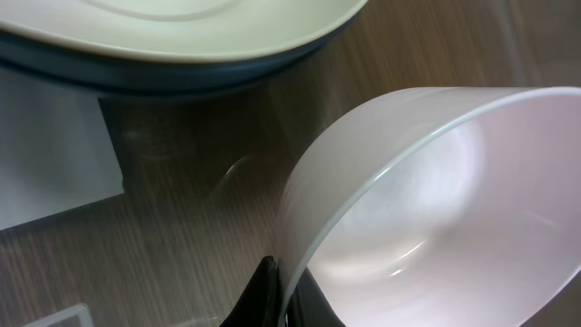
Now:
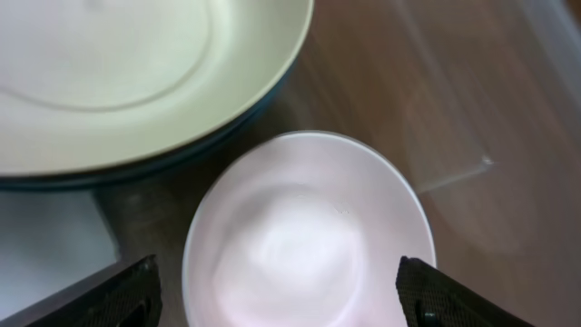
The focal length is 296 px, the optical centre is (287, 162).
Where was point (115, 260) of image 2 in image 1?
[123, 191]
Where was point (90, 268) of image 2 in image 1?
[91, 195]
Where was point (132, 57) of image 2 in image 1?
out of view
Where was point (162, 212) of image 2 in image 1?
[177, 149]
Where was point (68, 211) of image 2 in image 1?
[73, 128]
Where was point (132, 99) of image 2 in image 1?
[168, 14]
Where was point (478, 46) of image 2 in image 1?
[502, 49]
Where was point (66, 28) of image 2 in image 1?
out of view
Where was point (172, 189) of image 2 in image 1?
[190, 127]
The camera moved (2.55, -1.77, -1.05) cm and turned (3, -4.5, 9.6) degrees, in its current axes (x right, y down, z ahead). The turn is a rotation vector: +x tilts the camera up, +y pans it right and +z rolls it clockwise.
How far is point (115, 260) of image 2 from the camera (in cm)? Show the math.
In image 1: (123, 191)
Lens distortion: small
Without the rotation = (123, 191) rotated by (-3, 4.5, -9.6) degrees = (159, 230)
Shift in x = 159 − 115 = 44 px
Pixels from centre = 159 − 287 = -128 px
Depth = (focal length × move right − pixels from centre × move ahead) ÷ shift = (296 × 2.55 − (-128) × (-1.05)) ÷ 44 = (754.8 − 134.4) ÷ 44 = 620.4 ÷ 44 = 14.1 cm
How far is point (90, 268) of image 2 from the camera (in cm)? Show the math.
In image 1: (91, 195)
Lens distortion: small
Without the rotation = (91, 195) rotated by (-3, 4.5, -9.6) degrees = (130, 238)
Shift in x = 130 − 90 = 40 px
Pixels from centre = 130 − 287 = -157 px
Depth = (focal length × move right − pixels from centre × move ahead) ÷ shift = (296 × 2.55 − (-157) × (-1.05)) ÷ 40 = (754.8 − 164.85) ÷ 40 = 589.95 ÷ 40 = 14.7 cm
